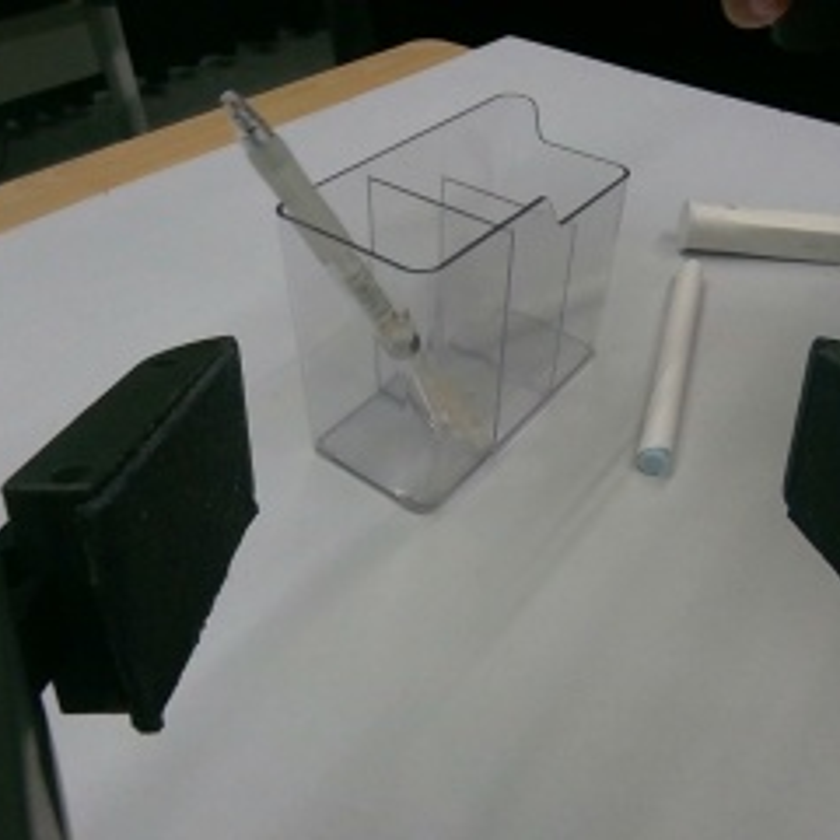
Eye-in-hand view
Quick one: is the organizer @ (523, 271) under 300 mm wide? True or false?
True.
